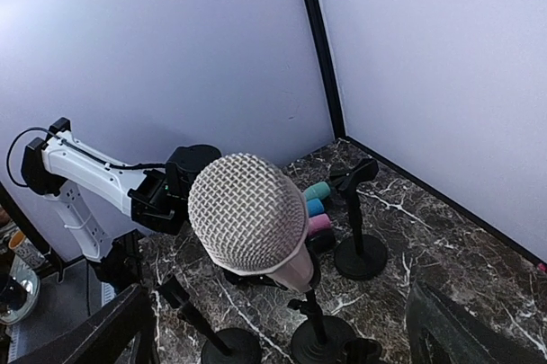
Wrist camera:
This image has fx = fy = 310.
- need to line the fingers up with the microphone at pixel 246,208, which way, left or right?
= left
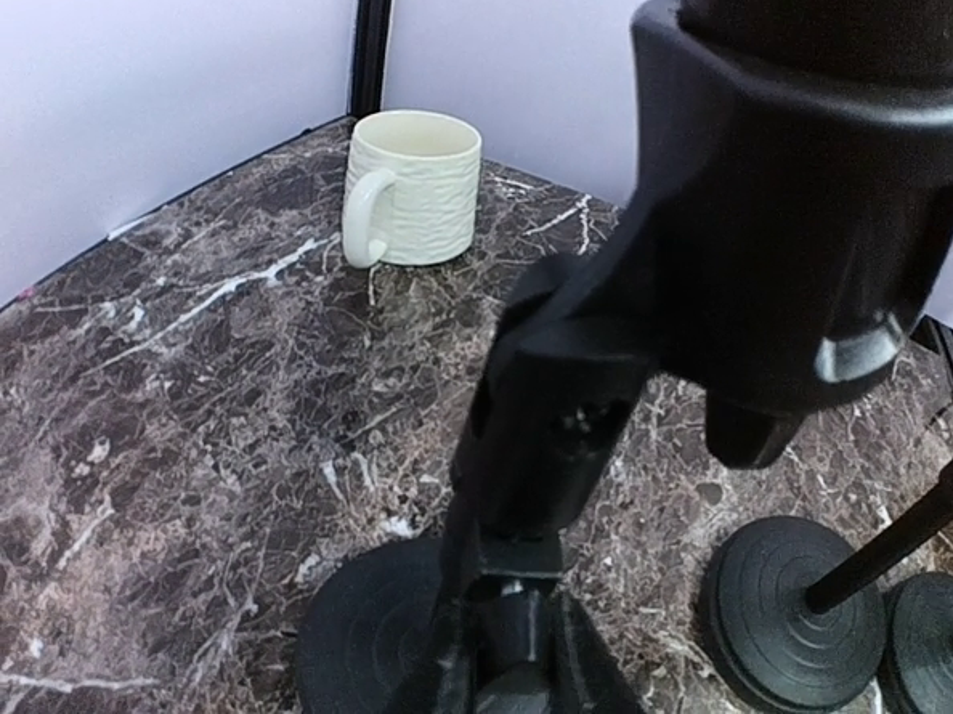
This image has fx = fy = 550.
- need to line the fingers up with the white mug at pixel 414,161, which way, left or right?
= left
